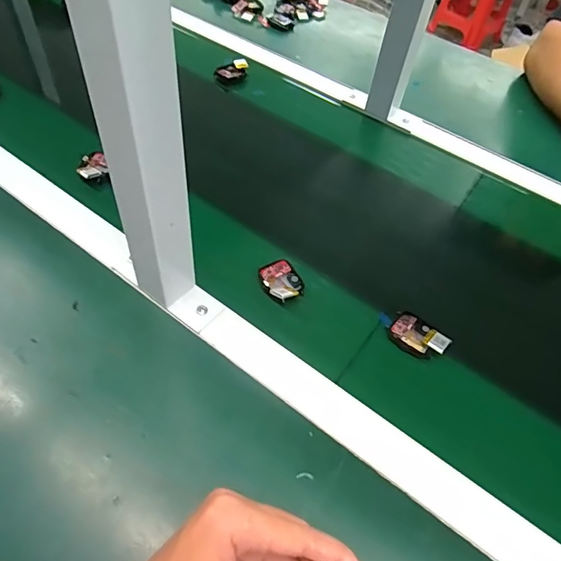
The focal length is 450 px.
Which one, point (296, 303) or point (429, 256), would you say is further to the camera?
point (429, 256)

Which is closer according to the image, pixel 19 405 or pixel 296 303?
pixel 19 405

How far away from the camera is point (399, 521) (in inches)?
13.27

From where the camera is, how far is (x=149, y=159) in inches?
11.72

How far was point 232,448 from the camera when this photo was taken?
0.354 meters

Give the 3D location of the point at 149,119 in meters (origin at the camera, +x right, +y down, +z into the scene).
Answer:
(-0.080, -0.099, 0.276)

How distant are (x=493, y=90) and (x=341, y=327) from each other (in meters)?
0.587

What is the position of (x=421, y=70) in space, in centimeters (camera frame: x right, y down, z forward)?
(23.2, -34.5, 73.6)

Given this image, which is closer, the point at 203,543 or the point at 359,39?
the point at 203,543

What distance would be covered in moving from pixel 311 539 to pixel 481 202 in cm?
49.5

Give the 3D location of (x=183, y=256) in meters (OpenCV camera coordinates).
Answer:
(-0.086, -0.021, 0.397)

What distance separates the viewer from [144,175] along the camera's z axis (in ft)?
0.996

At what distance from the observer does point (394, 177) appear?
595 mm

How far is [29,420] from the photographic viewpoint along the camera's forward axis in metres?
0.354

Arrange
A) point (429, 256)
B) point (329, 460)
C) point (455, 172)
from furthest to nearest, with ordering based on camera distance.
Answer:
point (455, 172), point (429, 256), point (329, 460)

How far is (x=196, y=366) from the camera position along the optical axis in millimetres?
389

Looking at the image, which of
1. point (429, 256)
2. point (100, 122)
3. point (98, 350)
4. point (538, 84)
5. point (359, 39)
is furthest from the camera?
point (359, 39)

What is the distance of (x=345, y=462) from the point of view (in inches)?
14.01

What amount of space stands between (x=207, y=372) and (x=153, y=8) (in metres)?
0.269

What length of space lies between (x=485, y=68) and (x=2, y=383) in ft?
2.766

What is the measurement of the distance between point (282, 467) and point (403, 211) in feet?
1.154

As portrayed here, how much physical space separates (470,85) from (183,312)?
2.099 feet

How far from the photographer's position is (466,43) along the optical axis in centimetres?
241.0
